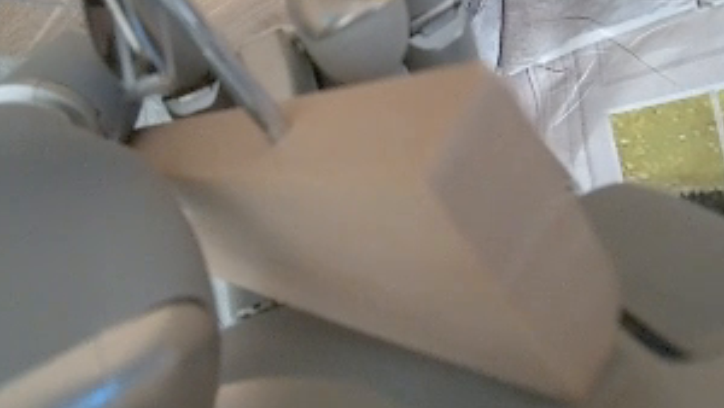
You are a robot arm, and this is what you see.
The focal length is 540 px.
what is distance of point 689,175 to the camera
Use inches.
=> Its depth is about 18.4 in.
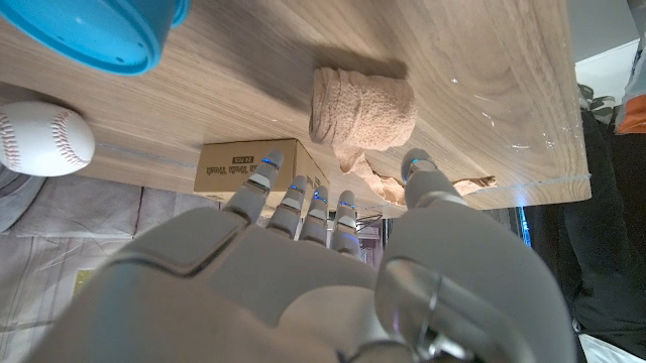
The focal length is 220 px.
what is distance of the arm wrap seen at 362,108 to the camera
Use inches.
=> Its depth is about 6.2 in.
